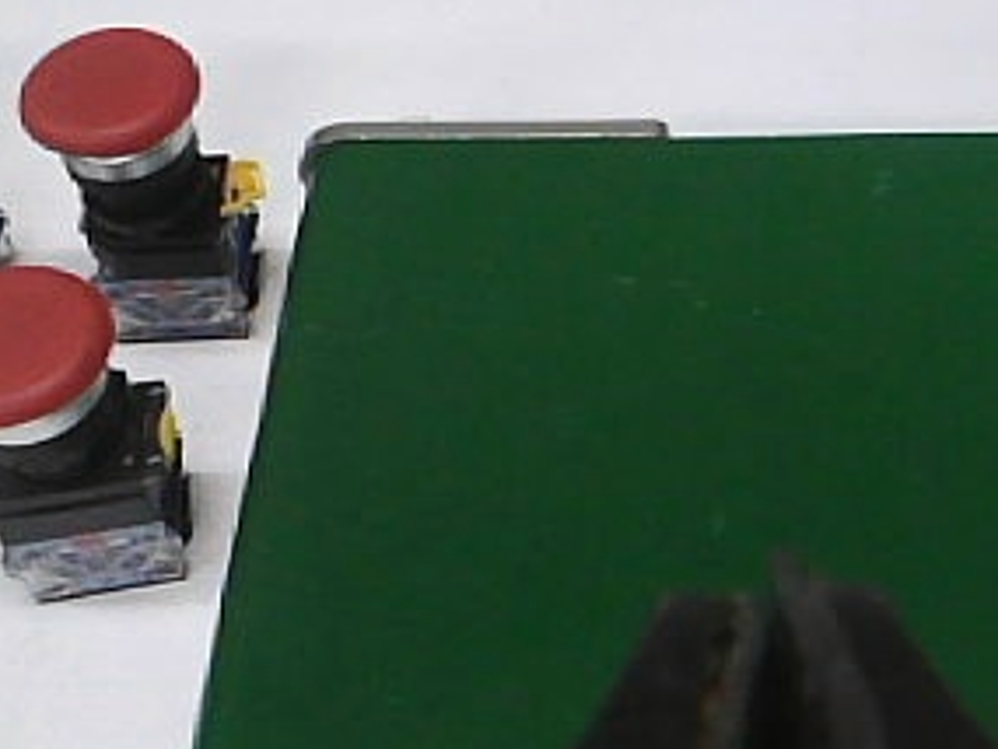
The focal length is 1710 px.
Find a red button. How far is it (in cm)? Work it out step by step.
Pixel: (110, 89)
Opposite edges: (22, 92), (197, 92)
Span in the image = 197 - 22 = 175 px
Actual span ≈ 3.7 cm
Depth = focal length × actual span / span in the image = 1710 × 3.7 / 175 = 36.2 cm
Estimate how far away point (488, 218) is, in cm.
36.0
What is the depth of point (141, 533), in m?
0.363
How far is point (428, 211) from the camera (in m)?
0.361
